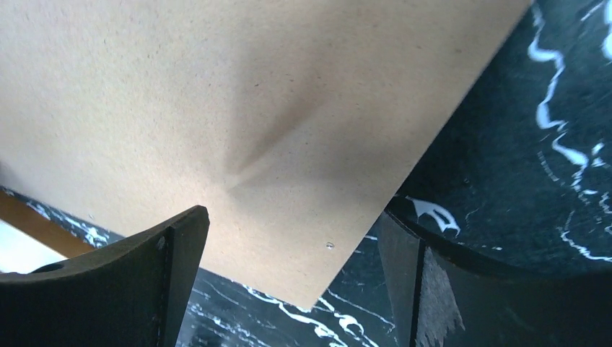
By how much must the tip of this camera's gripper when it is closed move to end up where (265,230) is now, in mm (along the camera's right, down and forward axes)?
(-17, 15, 39)

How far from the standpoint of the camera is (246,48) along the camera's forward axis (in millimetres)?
109

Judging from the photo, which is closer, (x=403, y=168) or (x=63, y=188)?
(x=403, y=168)

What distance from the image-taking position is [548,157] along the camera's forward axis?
107 mm

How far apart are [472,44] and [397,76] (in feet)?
0.07

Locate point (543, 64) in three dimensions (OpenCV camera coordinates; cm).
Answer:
(6.8, -3.2, 8.9)

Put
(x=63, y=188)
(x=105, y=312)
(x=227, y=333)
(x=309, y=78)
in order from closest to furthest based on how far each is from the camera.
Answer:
(x=105, y=312), (x=309, y=78), (x=63, y=188), (x=227, y=333)

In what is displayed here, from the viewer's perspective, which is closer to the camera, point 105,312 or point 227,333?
point 105,312

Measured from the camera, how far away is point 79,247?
0.993 feet

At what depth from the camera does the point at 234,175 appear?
0.524 ft

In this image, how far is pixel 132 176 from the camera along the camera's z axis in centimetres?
19.2

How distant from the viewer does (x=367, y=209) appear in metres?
0.15

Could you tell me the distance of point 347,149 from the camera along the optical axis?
0.415ft

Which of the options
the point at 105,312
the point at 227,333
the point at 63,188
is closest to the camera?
the point at 105,312

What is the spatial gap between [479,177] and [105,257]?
0.13 meters

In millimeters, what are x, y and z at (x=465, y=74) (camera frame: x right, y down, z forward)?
(48, -31, 94)

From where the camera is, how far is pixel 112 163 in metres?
0.19

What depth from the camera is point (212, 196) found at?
0.590 ft

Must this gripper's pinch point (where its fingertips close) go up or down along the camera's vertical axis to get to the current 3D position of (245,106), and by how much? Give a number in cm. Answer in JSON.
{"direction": "up", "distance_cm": 4.6}

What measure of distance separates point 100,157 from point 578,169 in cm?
23.3

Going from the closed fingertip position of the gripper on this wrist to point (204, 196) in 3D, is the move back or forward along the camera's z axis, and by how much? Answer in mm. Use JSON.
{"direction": "forward", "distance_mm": 34}

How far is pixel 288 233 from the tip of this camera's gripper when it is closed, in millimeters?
36

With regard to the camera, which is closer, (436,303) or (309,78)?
(436,303)

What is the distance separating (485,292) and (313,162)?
0.09 metres

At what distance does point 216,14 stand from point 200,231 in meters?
0.09

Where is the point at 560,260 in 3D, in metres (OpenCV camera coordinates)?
(0.114, 0.038, 0.139)

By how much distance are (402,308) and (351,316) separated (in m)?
0.15
